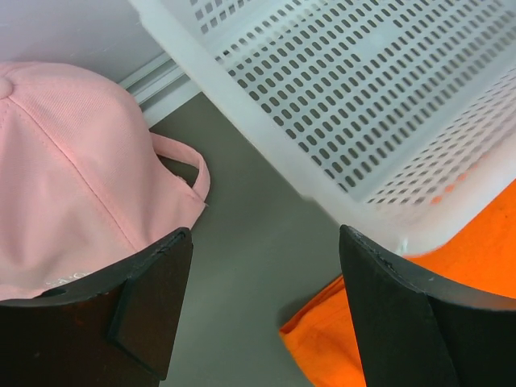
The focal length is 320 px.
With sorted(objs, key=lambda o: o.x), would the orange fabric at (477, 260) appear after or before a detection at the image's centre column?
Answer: after
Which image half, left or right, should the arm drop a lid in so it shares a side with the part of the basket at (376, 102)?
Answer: right
